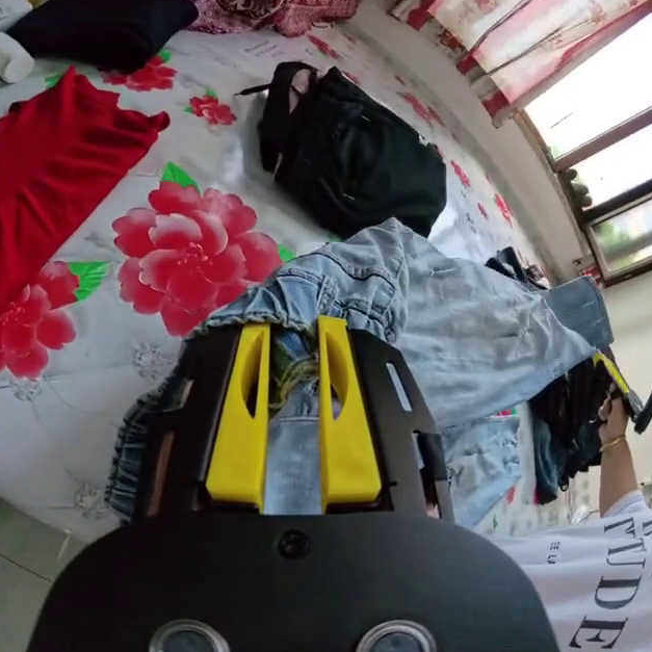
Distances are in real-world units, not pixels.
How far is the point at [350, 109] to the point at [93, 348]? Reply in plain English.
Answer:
A straight line from the point at [350, 109] to the point at [93, 348] would be 48.2 centimeters long.
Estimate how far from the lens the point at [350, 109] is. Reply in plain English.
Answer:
The distance from the camera to the point at [350, 109] is 39.3 centimeters.
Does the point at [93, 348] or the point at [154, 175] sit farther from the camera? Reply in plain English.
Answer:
Depth comparison of the point at [93, 348] and the point at [154, 175]: the farther is the point at [154, 175].
